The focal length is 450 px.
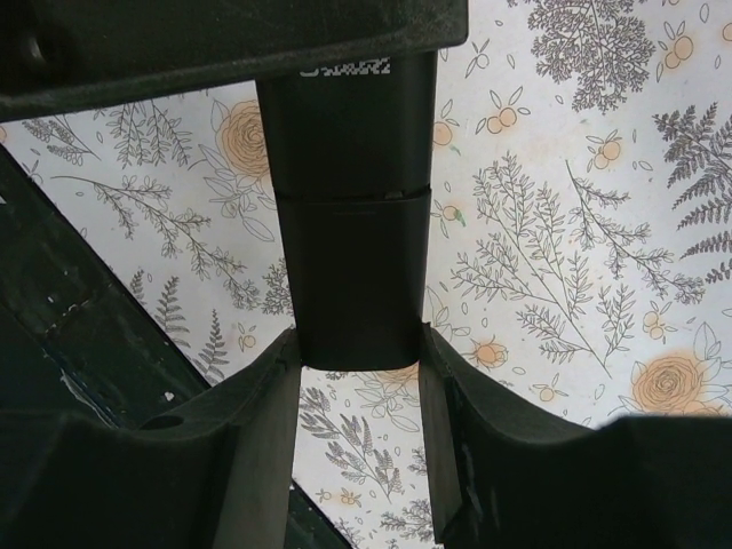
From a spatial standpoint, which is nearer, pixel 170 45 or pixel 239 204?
pixel 170 45

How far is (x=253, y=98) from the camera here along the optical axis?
0.234 meters

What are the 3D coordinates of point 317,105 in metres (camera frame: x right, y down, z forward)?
(-0.011, -0.038, 0.099)

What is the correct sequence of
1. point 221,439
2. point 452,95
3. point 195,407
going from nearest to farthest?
point 221,439
point 195,407
point 452,95

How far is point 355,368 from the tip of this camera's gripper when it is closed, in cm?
1.1

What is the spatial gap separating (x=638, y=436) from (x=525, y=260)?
0.237 metres

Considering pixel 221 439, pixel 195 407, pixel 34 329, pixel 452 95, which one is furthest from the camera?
pixel 34 329

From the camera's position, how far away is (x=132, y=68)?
0.073 metres

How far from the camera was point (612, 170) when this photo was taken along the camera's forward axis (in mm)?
246

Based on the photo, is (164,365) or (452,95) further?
(164,365)

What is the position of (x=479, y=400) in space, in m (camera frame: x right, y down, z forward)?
(0.022, 0.023, 0.086)

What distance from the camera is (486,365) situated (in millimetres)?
275

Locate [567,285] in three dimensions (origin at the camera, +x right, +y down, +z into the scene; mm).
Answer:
(118, 3, 263)

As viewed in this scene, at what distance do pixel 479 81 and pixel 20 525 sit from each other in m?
0.250

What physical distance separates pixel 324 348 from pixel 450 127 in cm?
15.4

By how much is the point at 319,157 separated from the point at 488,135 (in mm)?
162

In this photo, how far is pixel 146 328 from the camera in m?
0.268

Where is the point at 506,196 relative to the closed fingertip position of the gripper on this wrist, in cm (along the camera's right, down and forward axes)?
(7.9, -6.5, 10.0)

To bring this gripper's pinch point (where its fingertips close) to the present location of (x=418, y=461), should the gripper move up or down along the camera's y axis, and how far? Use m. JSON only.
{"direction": "down", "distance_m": 0.100}

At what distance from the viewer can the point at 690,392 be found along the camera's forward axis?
282 mm

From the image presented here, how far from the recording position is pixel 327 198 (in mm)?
112

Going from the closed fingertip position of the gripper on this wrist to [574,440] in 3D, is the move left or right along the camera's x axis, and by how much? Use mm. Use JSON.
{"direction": "right", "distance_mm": 21}

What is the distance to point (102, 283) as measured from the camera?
10.26 inches

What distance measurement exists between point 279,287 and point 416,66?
0.183 m

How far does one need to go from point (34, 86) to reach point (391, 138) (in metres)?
0.067

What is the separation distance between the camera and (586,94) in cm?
23.6

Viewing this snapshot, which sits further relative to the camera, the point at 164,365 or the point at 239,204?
the point at 164,365
